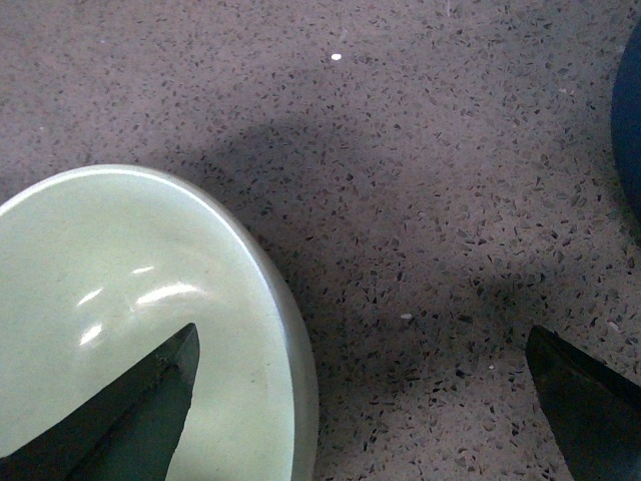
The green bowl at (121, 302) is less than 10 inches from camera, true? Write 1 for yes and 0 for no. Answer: 1
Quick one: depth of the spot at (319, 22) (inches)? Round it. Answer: 6
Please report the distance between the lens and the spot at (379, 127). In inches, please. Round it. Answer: 6
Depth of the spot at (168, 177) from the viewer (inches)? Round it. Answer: 4
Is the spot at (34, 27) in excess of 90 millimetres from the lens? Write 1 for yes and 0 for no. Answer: 1
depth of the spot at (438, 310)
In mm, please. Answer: 125
